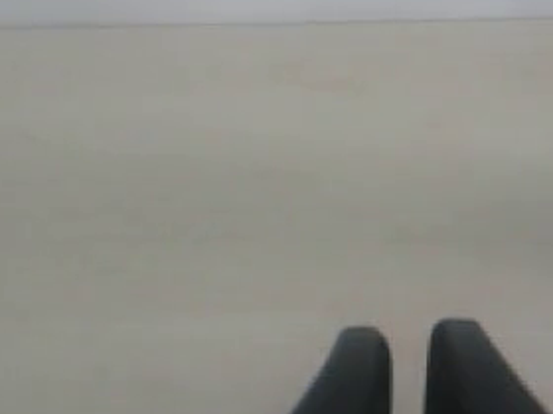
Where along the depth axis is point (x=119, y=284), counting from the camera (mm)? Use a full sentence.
Point (x=119, y=284) sits 450 millimetres from the camera.
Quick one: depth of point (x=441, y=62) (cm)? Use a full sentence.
Point (x=441, y=62) sits 61.4 centimetres from the camera.
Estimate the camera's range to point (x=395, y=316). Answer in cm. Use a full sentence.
The distance from the camera to point (x=395, y=316) is 41.2 centimetres.
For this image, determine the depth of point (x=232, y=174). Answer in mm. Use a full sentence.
Point (x=232, y=174) has a depth from the camera of 521 millimetres.
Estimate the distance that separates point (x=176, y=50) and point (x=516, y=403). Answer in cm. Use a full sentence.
From point (x=176, y=50) to point (x=516, y=403) it is 58.6 centimetres.
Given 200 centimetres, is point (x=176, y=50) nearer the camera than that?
Yes
